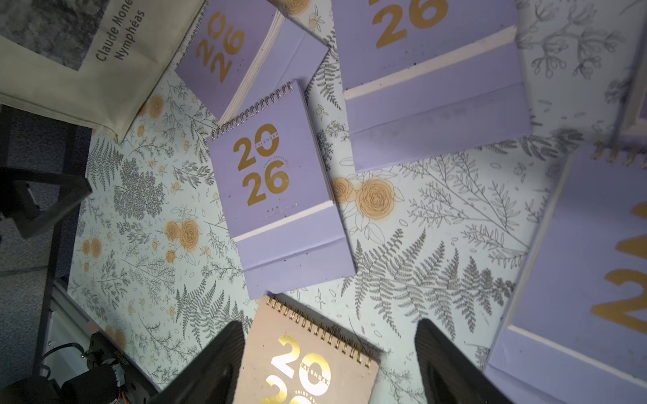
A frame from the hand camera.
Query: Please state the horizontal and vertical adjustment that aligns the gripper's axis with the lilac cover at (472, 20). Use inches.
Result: Right by 4.9in and up by 5.2in.
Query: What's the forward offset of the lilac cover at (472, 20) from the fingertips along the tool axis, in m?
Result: 0.178m.
